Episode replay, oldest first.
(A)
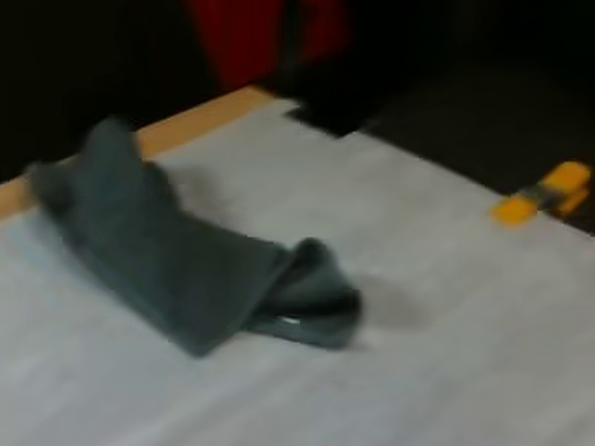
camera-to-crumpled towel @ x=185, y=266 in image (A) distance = 68 centimetres.
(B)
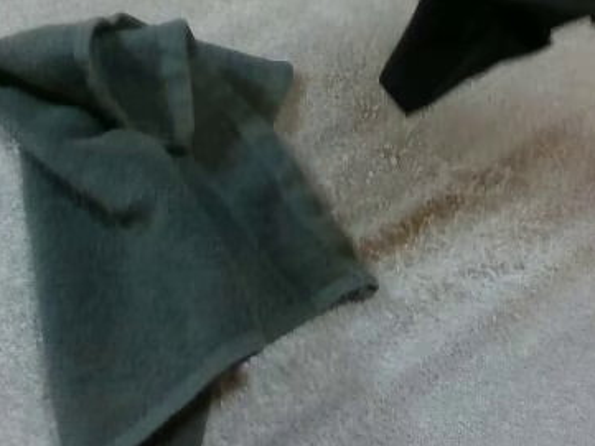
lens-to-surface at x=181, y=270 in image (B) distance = 46 centimetres.
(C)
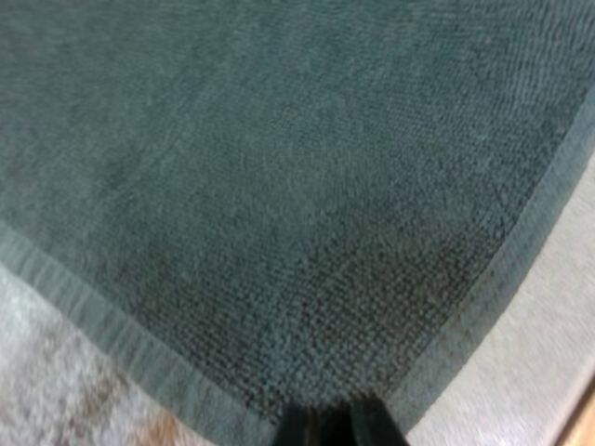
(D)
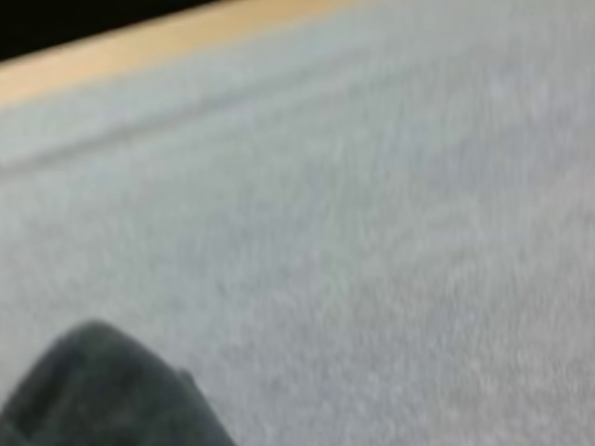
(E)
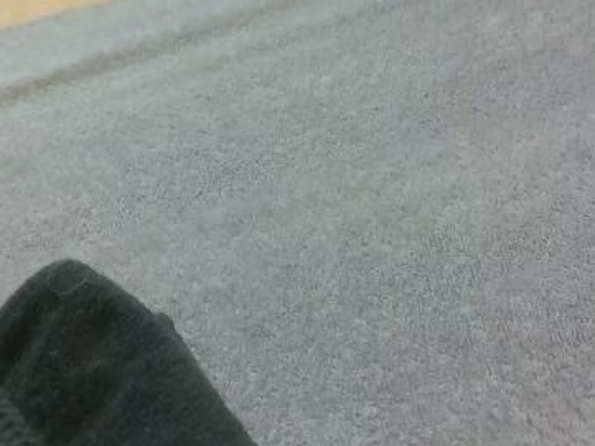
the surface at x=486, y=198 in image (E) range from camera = 35 centimetres.
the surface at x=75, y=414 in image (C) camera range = 23 centimetres.
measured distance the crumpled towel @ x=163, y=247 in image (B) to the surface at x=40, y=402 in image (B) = 9 centimetres.
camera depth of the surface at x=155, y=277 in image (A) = 68 centimetres.
